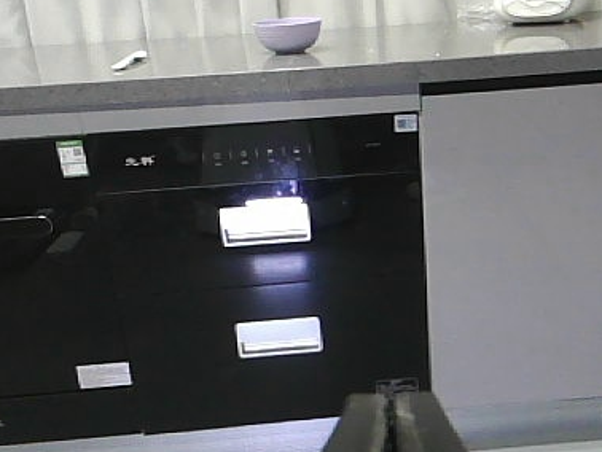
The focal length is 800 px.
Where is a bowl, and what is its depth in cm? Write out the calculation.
Location: (282, 34)
Edges: (257, 35), (317, 35)
Span in pixels = 317 - 257 = 60 px
Real span ≈ 11.2 cm
Distance = focal length · real span / span in pixels = 800 · 11.2 / 60 = 149.3 cm
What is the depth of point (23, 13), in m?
1.925
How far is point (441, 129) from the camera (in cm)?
142.2
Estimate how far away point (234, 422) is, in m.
1.641
